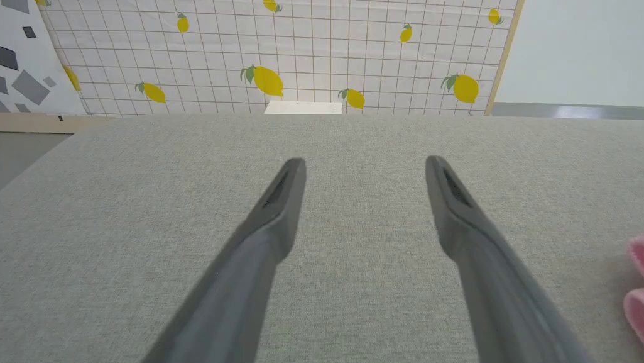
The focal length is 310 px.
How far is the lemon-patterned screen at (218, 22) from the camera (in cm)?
82.2
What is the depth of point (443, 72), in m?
0.890
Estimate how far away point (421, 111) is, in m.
0.956
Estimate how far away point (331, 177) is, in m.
0.288
